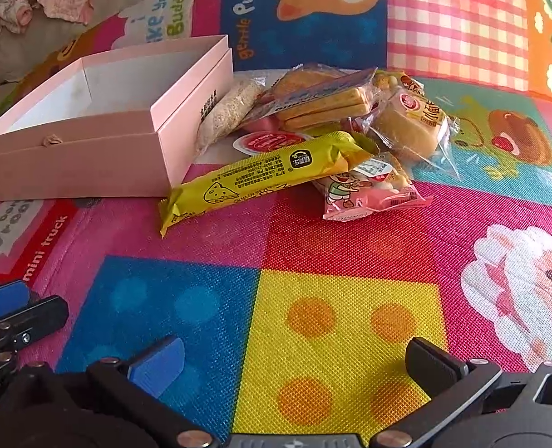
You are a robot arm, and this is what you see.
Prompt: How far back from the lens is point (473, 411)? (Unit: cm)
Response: Maybe 6.3 centimeters.

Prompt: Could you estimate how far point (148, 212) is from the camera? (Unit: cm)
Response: It's about 22.1 centimeters away.

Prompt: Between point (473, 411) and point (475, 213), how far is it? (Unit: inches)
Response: Just about 7.3 inches.

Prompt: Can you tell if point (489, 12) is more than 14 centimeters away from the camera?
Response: yes

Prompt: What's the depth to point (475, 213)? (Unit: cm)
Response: Maybe 21.5 centimeters.

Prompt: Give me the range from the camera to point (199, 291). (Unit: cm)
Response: The depth is 17.6 centimeters.

